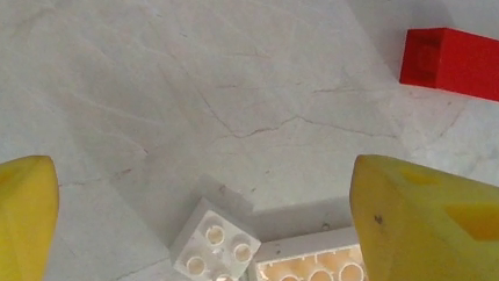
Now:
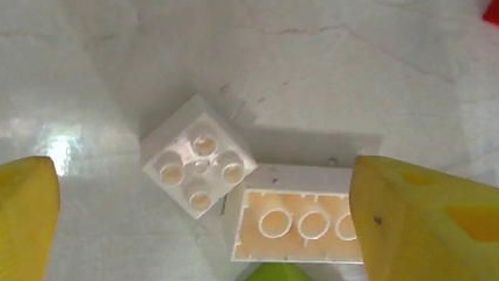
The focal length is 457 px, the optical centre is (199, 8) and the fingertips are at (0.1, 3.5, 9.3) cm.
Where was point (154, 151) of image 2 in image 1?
[179, 251]
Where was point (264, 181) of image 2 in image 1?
[270, 254]
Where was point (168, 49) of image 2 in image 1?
[173, 168]
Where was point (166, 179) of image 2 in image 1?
[193, 271]
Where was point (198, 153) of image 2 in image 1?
[212, 243]
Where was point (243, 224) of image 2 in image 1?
out of view
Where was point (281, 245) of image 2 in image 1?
out of view
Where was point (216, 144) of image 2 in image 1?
[223, 232]
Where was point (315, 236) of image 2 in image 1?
out of view
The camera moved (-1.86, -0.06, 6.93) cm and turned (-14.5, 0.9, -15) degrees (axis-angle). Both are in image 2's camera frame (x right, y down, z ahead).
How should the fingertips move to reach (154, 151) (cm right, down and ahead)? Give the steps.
Match in image 1: (179, 251)
Lens distortion: small
Without the rotation = (179, 251) rotated by (14.5, -0.9, 15) degrees = (131, 106)
Shift in y = 106 − 151 = -45 px
Pixels from centre = 106 − 8 = 98 px
Depth = (focal length × move down − pixels from centre × move ahead) ÷ shift = (457 × (-0.06) − 98 × 6.93) ÷ (-45) = (-27.42 − 679.14) ÷ (-45) = -706.56 ÷ (-45) = 15.7 cm
Right of the camera = (x − centre x) × depth ÷ focal length = (154 − 199) × 15.7 ÷ 457 = -1.5 cm
Down from the camera = (y − centre y) × depth ÷ focal length = (151 − 8) × 15.7 ÷ 457 = 4.9 cm
Offset = (right, down, depth) − fingertips = (-1.5, 4.9, 15.7) − (0.1, 3.5, 9.3) = (-1.6, 1.4, 6.4) cm
Between the fingers? no
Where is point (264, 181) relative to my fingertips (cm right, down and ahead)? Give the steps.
Match in image 1: (270, 254)
Lens distortion: small
Without the rotation = (270, 254) rotated by (14.5, -0.9, 15) degrees = (211, 129)
Shift in x = 211 − 264 = -53 px
Pixels from centre = 211 − 199 = 12 px
Depth = (focal length × move right − pixels from centre × move ahead) ÷ shift = (457 × (-1.86) − 12 × 6.93) ÷ (-53) = (-850.02 − 83.16) ÷ (-53) = -933.18 ÷ (-53) = 17.6 cm
Right of the camera = (x − centre x) × depth ÷ focal length = (264 − 199) × 17.6 ÷ 457 = 2.5 cm
Down from the camera = (y − centre y) × depth ÷ focal length = (181 − 8) × 17.6 ÷ 457 = 6.7 cm
Offset = (right, down, depth) − fingertips = (2.5, 6.7, 17.6) − (0.1, 3.5, 9.3) = (2.4, 3.2, 8.3) cm
Between the fingers? no
